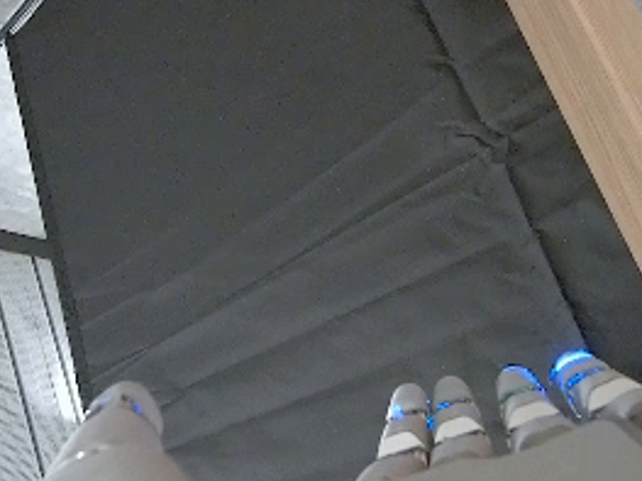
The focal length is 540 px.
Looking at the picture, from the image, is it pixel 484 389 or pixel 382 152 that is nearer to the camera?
pixel 484 389

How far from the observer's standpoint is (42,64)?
3.859 feet

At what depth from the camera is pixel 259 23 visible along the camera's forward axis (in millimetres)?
910

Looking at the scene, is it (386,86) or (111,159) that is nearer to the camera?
(386,86)

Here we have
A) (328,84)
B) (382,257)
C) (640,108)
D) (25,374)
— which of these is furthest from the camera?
(25,374)

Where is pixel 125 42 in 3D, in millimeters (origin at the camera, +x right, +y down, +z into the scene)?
(-367, -333, 1062)

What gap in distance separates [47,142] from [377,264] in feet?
2.46

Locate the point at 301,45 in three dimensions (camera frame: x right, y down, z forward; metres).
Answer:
(-0.031, -0.264, 0.862)

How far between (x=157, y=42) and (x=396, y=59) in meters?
0.47

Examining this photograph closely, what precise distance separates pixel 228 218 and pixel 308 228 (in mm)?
145

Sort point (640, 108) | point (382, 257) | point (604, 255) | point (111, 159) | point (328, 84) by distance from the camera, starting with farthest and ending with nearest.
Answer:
point (111, 159) > point (328, 84) > point (382, 257) > point (604, 255) > point (640, 108)

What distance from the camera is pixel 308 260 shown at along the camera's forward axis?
0.80 metres

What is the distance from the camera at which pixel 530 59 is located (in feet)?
2.27

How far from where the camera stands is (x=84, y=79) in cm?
110.0

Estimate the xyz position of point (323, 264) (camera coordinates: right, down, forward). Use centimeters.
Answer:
(0.3, 3.6, 78.7)

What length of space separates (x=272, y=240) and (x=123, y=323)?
0.31 metres

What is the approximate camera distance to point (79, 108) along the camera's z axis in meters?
1.09

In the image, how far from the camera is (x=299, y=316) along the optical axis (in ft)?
2.59

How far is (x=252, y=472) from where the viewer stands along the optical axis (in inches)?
30.48

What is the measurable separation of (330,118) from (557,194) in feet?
1.07

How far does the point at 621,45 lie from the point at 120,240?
0.81 m

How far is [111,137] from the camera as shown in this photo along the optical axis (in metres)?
1.02
